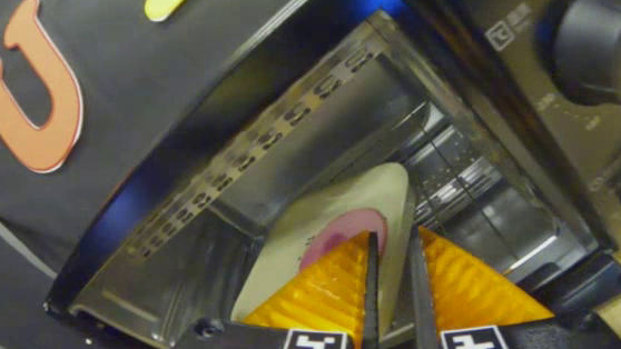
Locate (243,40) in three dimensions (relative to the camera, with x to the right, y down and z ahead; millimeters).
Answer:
(-103, -210, 473)

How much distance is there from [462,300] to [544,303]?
0.260ft

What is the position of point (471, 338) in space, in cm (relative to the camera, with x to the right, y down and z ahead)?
(3.3, 4.5, 6.8)

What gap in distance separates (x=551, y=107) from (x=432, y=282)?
0.068m

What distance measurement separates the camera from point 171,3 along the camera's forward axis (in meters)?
0.451

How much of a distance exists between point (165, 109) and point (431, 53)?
50.6cm

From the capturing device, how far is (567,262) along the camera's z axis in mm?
128

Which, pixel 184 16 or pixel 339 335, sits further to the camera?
pixel 184 16

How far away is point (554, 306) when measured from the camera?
12.5 centimetres

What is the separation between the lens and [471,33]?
6.7cm

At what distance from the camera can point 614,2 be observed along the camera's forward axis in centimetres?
5.0

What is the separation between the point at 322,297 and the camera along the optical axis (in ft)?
0.331

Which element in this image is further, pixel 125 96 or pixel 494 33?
pixel 125 96

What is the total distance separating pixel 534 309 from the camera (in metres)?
0.078

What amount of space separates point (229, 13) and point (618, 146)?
50.0cm

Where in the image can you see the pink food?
(339,230)

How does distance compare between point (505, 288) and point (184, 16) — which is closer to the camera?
point (505, 288)

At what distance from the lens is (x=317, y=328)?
86 mm
